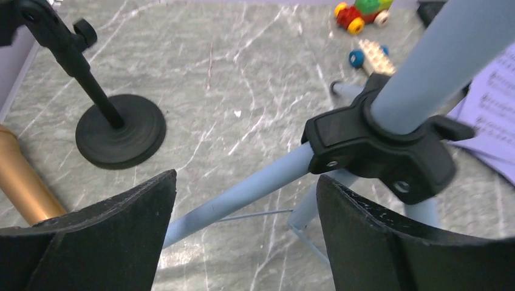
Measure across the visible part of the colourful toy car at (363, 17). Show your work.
Actual size ≈ 10.2 cm
Endpoints: (335, 17), (388, 17)
Size in the image = 388 - 335 = 53 px
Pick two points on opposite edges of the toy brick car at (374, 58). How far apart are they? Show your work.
Actual size ≈ 5.1 cm
Endpoints: (366, 73), (381, 46)
Size in the image = √((381 - 366)² + (73 - 46)²) = 31 px
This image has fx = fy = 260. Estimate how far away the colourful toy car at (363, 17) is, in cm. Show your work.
Depth = focal length × actual size / size in the image = 260 × 10.2 / 53 = 50.0 cm
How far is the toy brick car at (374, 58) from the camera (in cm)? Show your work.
Depth = focal length × actual size / size in the image = 260 × 5.1 / 31 = 42.8 cm
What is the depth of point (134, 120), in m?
0.352
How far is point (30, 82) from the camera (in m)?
0.392
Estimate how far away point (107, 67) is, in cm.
41.6
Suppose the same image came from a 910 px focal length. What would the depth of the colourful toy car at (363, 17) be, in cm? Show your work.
Depth = focal length × actual size / size in the image = 910 × 10.2 / 53 = 175.1 cm
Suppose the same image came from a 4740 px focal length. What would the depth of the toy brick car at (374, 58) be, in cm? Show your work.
Depth = focal length × actual size / size in the image = 4740 × 5.1 / 31 = 779.8 cm
